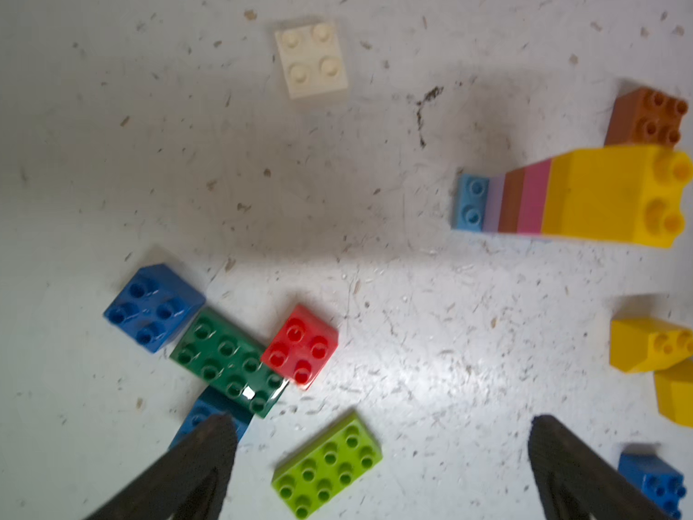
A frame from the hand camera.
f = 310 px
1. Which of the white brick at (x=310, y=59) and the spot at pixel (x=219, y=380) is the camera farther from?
the spot at pixel (x=219, y=380)
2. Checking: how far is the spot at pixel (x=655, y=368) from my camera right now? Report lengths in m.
0.179 meters
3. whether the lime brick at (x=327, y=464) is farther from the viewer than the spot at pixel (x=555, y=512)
yes
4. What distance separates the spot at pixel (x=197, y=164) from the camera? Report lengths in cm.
18.4 centimeters
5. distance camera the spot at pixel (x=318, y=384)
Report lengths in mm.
196 millimeters
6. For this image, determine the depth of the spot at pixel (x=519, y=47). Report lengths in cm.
17.6 centimeters
